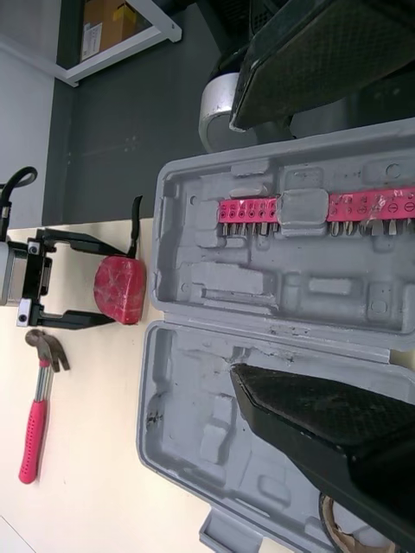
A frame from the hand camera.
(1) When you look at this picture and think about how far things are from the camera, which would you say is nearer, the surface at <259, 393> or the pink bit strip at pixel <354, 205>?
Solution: The surface at <259, 393>.
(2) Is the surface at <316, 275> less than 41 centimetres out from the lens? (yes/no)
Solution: Yes.
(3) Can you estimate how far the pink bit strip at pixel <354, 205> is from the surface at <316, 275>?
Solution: 4.7 centimetres.
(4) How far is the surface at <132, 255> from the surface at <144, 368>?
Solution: 10.3 centimetres.
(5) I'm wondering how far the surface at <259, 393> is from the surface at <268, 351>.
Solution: 14.7 centimetres.
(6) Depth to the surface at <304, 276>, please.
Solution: 21.7 centimetres.
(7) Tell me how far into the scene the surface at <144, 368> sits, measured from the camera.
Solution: 27.4 centimetres.
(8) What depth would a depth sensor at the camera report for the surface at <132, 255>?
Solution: 31.4 centimetres.
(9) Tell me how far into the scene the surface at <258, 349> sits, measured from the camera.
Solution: 22.7 centimetres.
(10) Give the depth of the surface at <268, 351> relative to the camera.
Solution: 22.0 centimetres.
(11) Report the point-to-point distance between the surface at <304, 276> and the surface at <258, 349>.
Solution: 5.7 centimetres.
